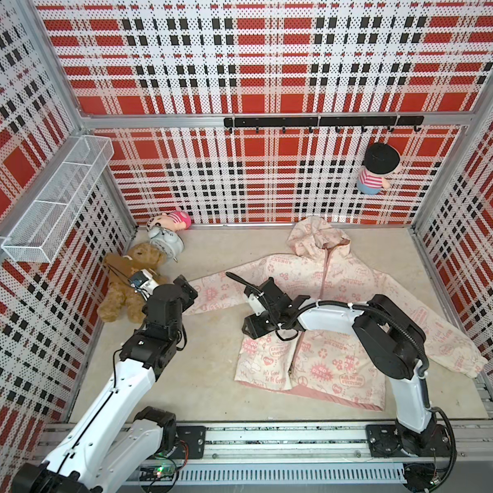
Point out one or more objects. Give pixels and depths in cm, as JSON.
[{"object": "black-haired striped doll", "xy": [380, 159], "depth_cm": 94.2}, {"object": "white wire mesh basket", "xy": [34, 237], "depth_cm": 69.3}, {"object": "pink plush doll", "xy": [175, 220], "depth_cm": 117.7}]
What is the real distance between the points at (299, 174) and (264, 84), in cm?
34.4
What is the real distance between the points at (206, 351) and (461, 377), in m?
0.73
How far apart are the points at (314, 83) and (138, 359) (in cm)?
82.8
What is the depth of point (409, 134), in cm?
97.8
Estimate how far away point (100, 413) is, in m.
0.46
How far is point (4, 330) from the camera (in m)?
0.66
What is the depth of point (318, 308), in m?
0.65
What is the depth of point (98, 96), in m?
0.87
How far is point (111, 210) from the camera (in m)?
1.14
